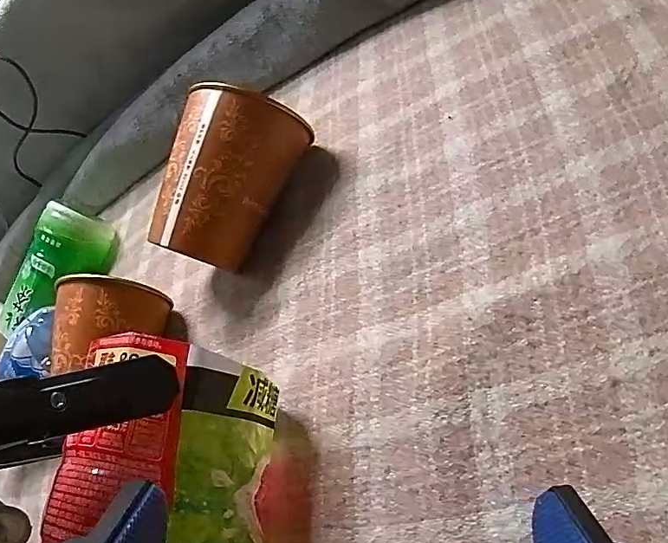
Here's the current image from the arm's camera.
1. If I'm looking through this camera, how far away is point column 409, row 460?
7 inches
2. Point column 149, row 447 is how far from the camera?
6 inches
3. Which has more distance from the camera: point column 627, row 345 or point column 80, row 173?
point column 80, row 173
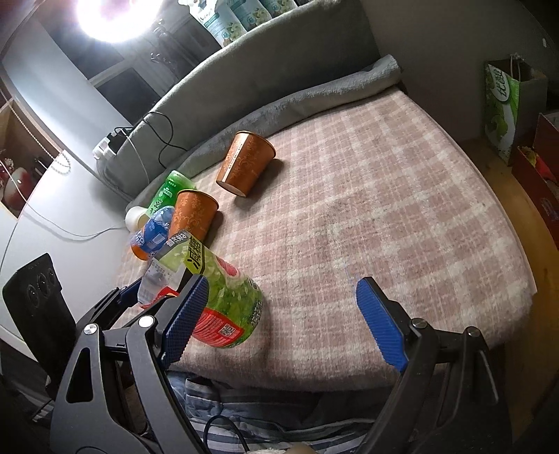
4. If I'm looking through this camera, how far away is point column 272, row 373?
6 inches
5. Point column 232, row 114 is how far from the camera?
16 inches
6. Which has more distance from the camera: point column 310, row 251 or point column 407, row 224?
point column 310, row 251
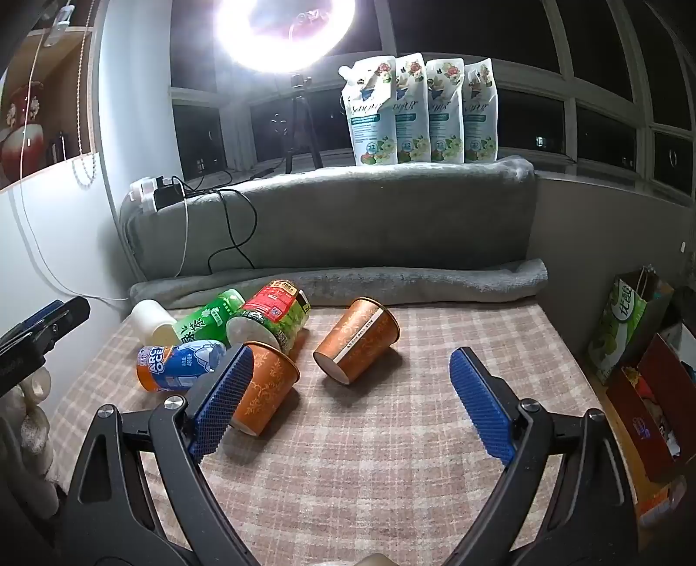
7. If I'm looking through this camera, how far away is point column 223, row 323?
14 inches
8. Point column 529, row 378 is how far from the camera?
10 inches
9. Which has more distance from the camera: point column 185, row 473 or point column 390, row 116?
point column 390, row 116
